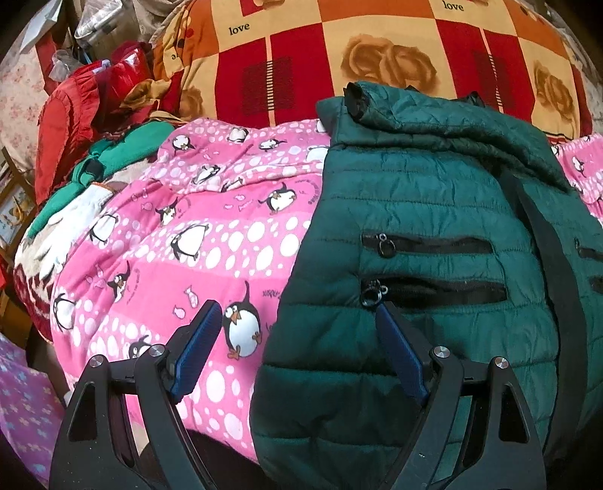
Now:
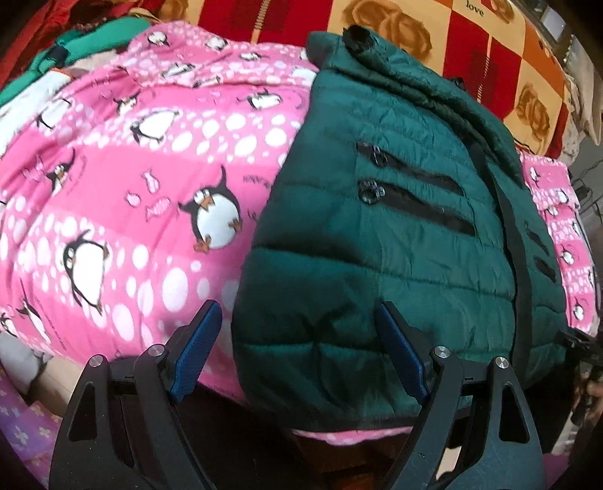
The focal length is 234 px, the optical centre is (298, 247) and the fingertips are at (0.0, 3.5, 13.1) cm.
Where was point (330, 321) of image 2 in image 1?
[323, 421]
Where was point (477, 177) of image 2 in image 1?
[509, 217]
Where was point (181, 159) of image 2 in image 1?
[213, 275]
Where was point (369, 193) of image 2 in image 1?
[371, 294]
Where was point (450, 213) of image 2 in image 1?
[474, 283]
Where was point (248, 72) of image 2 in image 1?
[265, 169]
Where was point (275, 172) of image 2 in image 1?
[283, 289]
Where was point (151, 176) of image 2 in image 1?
[191, 292]
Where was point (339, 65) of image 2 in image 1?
[344, 138]
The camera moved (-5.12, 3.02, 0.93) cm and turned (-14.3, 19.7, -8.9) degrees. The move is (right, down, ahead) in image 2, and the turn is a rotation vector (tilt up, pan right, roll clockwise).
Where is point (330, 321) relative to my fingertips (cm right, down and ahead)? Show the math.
In image 1: (323, 421)
Lens distortion: large, but it mostly cancels out here
With the camera's turn undone = (323, 421) rotated by (14.3, -19.7, 8.9) degrees = (223, 343)
Parallax in x = 223 - 330 = -107 px
Pixels from centre = 223 - 298 = -75 px
Depth = (focal length · move right - pixels from centre · move ahead) / parallax = (234 · (-5.12) - (-75) · 0.93) / (-107) = (-1198.08 - (-69.75)) / (-107) = -1128.33 / (-107) = 10.5 cm
Right of the camera ≈ 1.5 cm
Down from the camera ≈ 3.5 cm
From the fingertips = (right, down, depth) - fingertips = (1.5, 3.5, 10.5) - (0.0, 3.5, 13.1) = (1.5, 0.0, -2.6) cm
Is that point where the fingertips would close? yes
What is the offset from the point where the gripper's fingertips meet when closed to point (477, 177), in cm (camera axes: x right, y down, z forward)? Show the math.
In image 1: (509, 217)
Lens distortion: large, but it mostly cancels out here
With the camera's turn undone = (509, 217) rotated by (14.3, -19.7, 8.9) degrees = (405, 190)
Parallax in x = 405 - 477 = -72 px
Pixels from centre = 405 - 298 = 107 px
Depth = (focal length · move right - pixels from centre · move ahead) / parallax = (234 · (-5.12) - 107 · 0.93) / (-72) = (-1198.08 - 99.51) / (-72) = -1297.59 / (-72) = 18.0 cm
Right of the camera ≈ 18.4 cm
Down from the camera ≈ -7.3 cm
From the fingertips = (right, down, depth) - fingertips = (18.4, -7.3, 18.0) - (0.0, 3.5, 13.1) = (18.4, -10.8, 4.9) cm
Is that point where the fingertips would close? no
